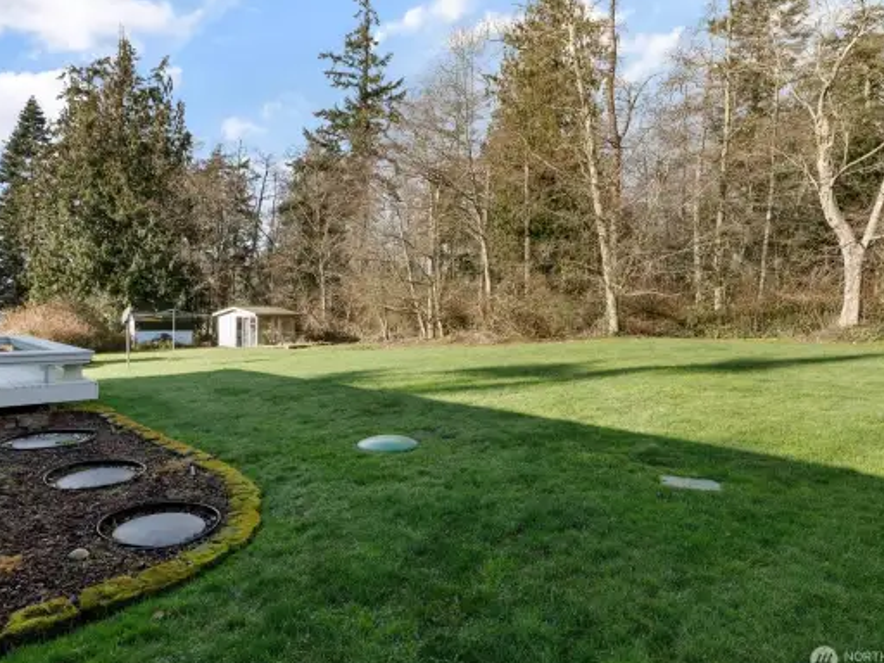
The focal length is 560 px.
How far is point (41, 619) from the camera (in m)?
2.432
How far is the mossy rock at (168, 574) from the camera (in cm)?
279.2
